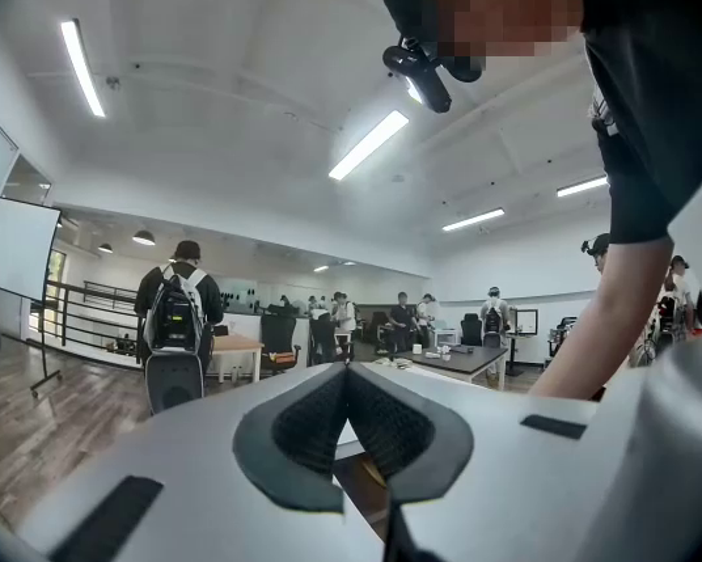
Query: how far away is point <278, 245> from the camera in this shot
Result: around 3.19 m
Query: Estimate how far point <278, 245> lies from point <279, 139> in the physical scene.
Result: around 1.77 m
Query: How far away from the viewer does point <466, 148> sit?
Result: around 2.40 m
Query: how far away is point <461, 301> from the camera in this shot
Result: around 4.92 m
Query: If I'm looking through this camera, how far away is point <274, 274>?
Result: around 7.26 m
